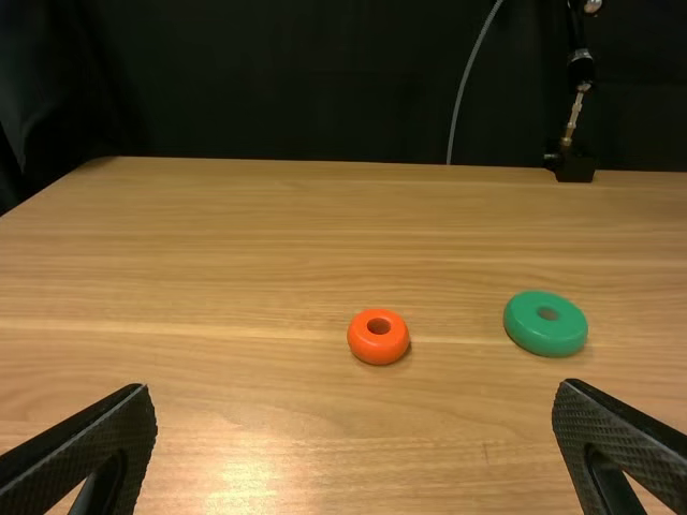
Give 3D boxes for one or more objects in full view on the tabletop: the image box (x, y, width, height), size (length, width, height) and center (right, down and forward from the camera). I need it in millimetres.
orange ring: [348, 309, 61, 56]; [39, 37, 20]; [24, 59, 296] mm

